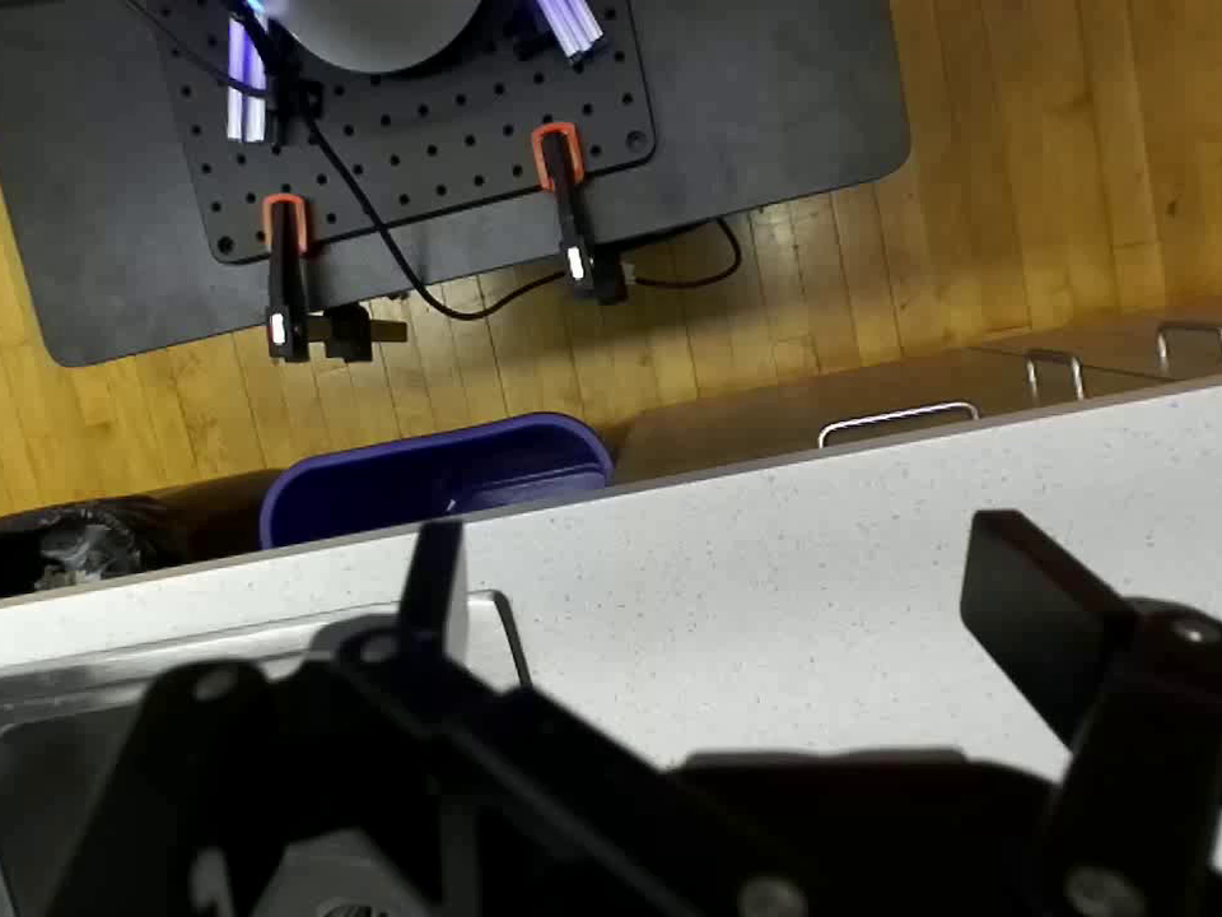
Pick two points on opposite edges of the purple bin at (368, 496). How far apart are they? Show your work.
True span ≈ 35.9 cm
Edges: (261, 505), (605, 445)
Span in the image = √((605 − 261)² + (505 − 445)²) = 349 px
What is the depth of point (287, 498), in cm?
97.3
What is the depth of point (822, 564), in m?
0.532
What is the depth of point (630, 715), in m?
0.562
